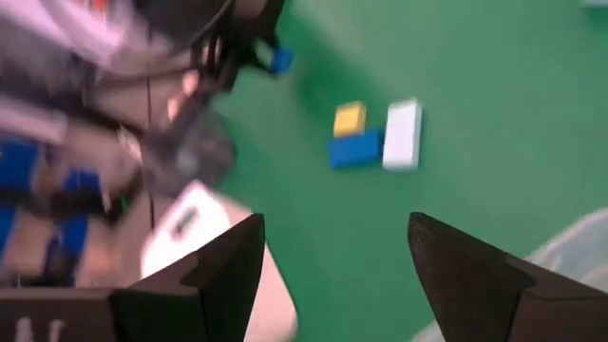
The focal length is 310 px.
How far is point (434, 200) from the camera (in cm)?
25.5
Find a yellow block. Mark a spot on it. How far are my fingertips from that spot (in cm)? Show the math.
Where the fingertips would meet: pixel (335, 224), depth ~ 10.9 cm
Yellow block: pixel (349, 123), depth ~ 32.8 cm
Ahead = object depth - fingertip depth = 32.8 - 10.9 = 21.9 cm
Right of the fingertips ~ 3.6 cm
Down from the fingertips ~ -7.0 cm
Distance = sqrt(ahead**2 + right**2 + down**2) = sqrt(21.9**2 + 3.6**2 + (-7.0)**2) = 23.3 cm
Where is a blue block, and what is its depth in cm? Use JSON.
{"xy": [355, 150], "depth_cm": 31.1}
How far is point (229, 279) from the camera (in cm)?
7.0
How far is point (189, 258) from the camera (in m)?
0.070
